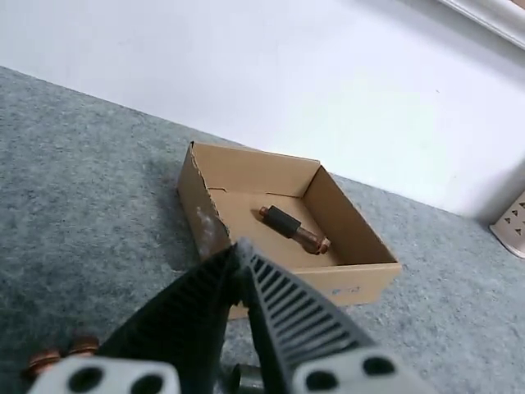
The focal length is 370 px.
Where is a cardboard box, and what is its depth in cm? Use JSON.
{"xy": [225, 185], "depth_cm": 37.3}
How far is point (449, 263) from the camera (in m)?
0.456
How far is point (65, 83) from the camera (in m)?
0.415
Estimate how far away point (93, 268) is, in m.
0.249
